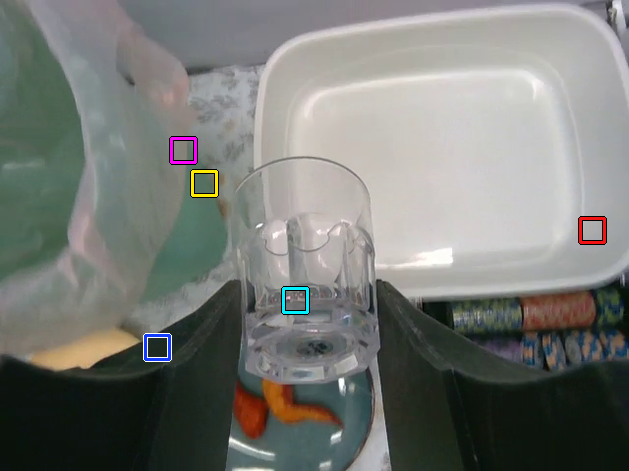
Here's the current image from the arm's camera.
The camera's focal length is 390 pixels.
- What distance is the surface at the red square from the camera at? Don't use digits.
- thirty-nine centimetres
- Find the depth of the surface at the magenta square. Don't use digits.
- twenty-nine centimetres
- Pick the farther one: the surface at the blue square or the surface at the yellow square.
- the surface at the yellow square
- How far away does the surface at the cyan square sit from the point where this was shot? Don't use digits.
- thirteen centimetres
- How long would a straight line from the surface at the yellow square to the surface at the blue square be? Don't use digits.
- thirty-seven centimetres
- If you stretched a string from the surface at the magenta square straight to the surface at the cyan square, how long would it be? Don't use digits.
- twenty-one centimetres
